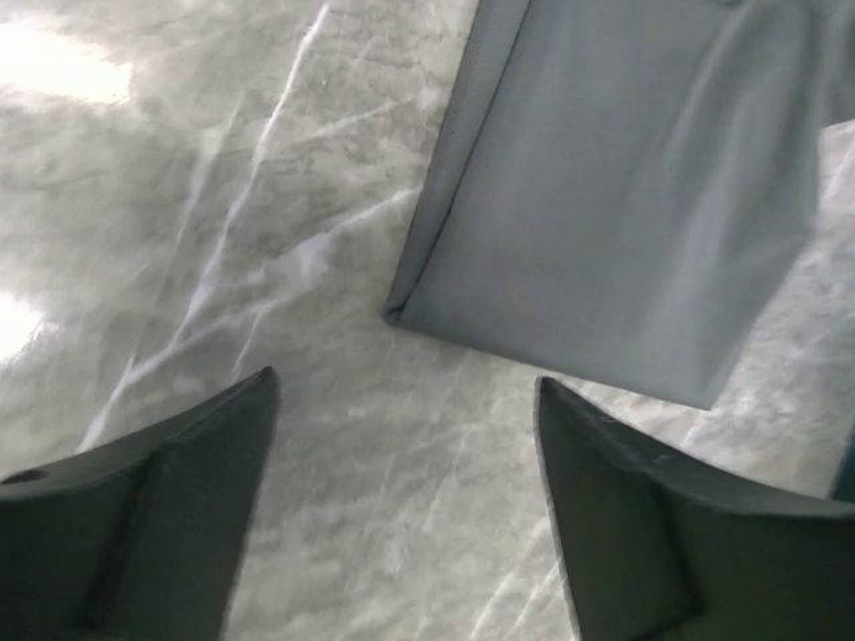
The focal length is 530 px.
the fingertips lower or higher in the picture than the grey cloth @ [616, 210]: lower
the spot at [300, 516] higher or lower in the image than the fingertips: lower
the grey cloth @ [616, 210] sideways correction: 4 inches right
